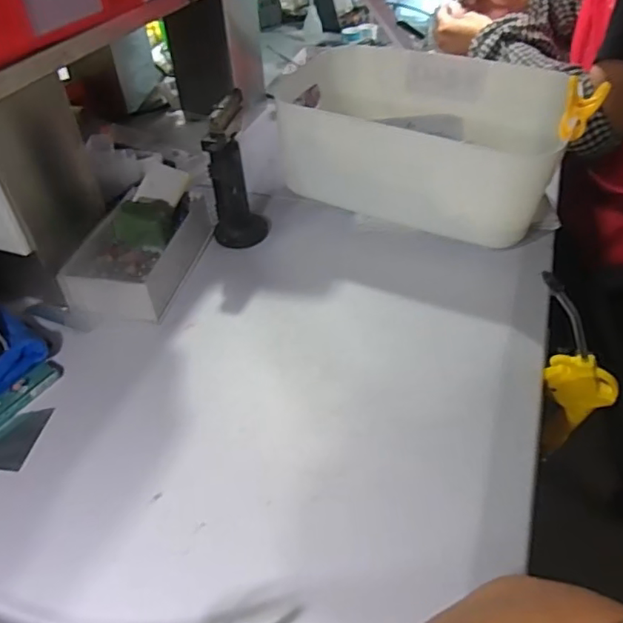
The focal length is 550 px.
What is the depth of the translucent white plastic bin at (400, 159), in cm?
62.9
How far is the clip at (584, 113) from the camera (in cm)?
50.0
